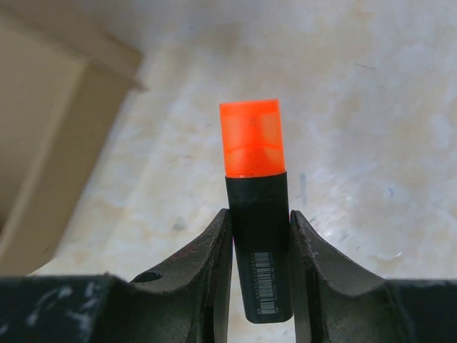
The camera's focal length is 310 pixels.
What's the actual width across the orange-and-black marker?
Options: 44 mm | 25 mm
25 mm
What is the true length of the orange-and-black marker, not its size in pixels?
Options: 101 mm | 46 mm
101 mm
Find the depth of the orange-and-black marker.
Options: 439 mm | 237 mm | 128 mm | 814 mm
128 mm
